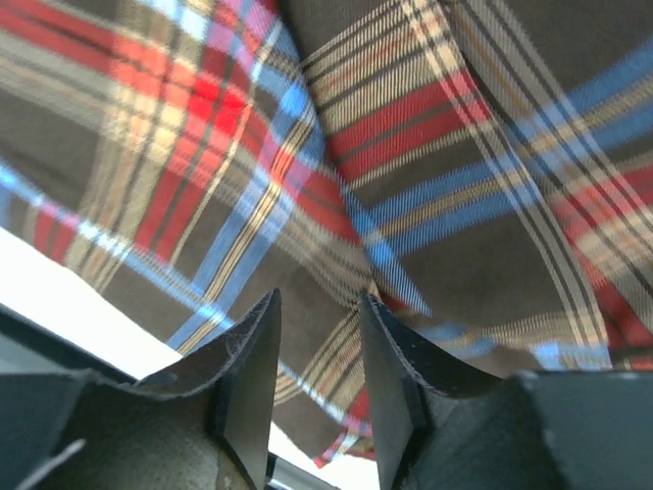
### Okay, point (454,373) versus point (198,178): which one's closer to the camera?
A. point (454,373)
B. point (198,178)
A

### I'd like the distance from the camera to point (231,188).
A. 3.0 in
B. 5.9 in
B

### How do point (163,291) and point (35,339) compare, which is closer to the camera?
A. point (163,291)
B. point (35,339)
A

